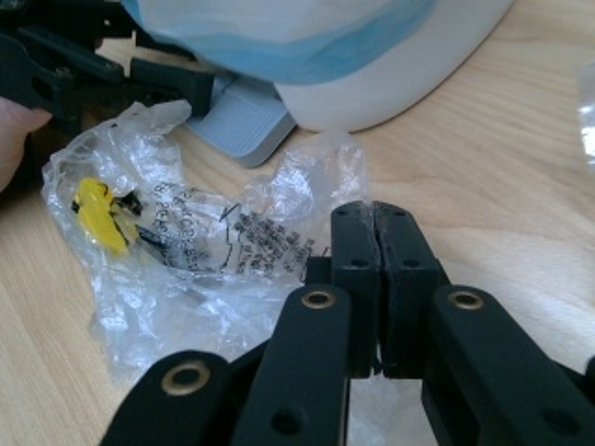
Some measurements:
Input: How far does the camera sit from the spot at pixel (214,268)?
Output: approximately 147 millimetres
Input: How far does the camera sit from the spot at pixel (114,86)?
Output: approximately 194 millimetres
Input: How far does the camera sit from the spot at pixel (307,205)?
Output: approximately 153 millimetres
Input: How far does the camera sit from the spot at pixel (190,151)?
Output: approximately 231 millimetres
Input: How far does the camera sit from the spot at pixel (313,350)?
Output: approximately 62 millimetres
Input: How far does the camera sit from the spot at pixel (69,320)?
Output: approximately 201 millimetres
